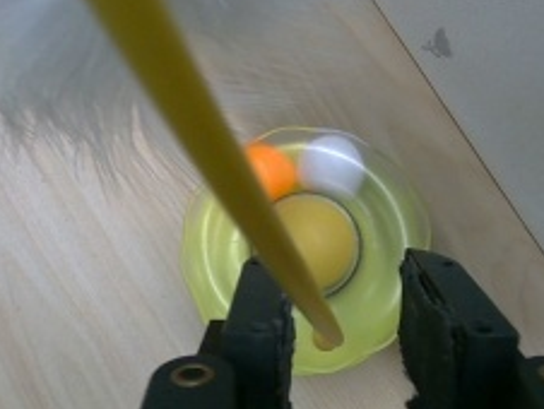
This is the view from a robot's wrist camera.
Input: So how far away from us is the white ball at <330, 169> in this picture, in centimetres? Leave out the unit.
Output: 18.1
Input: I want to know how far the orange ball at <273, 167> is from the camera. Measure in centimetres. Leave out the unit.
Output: 18.1
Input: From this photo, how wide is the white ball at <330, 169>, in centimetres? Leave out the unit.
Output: 2.2
